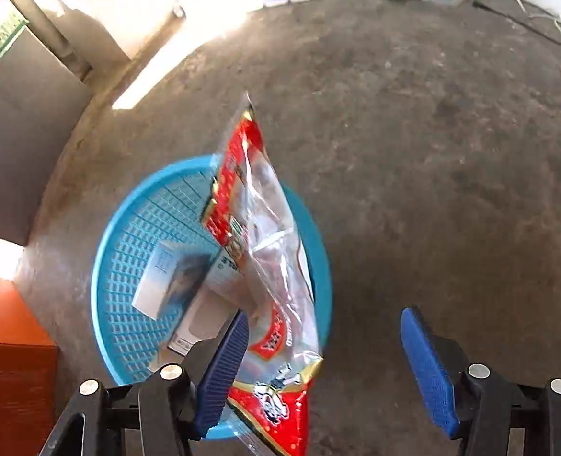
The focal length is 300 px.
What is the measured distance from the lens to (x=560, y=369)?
0.26 metres

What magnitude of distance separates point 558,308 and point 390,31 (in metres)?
0.67

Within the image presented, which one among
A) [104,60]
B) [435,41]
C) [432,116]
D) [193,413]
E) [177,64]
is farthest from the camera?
[104,60]

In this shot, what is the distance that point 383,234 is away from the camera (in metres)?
0.41

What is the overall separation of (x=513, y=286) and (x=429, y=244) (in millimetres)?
150

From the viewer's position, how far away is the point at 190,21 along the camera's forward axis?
773 millimetres

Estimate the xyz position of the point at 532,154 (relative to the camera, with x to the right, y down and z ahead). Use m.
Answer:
(0.445, -0.143, 0.372)

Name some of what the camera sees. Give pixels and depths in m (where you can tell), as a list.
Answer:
- concrete floor (461, 166): 0.405 m
- flattened carton (206, 319)
- small pale box (163, 279)
- round blue basket (126, 262): 0.285 m

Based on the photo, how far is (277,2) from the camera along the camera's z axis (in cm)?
66.2

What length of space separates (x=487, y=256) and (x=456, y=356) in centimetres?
37.5

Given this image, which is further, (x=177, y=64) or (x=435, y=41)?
(x=177, y=64)

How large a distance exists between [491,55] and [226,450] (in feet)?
3.10

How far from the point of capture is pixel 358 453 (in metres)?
0.32

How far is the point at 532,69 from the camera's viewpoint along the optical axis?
1.383 feet

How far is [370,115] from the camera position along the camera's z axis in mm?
476

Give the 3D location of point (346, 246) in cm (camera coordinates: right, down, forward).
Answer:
(9.5, 2.7, 41.5)

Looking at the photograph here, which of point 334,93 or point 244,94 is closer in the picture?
point 334,93

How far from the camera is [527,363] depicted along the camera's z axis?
28.2 cm
